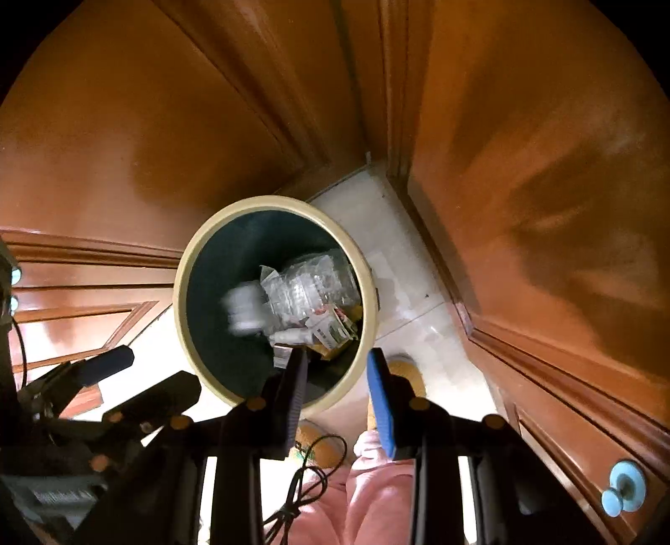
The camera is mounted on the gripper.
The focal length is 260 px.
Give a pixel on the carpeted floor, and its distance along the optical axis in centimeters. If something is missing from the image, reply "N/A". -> N/A
camera to pixel (514, 250) distance pls
No need to be exact. -> 13 cm
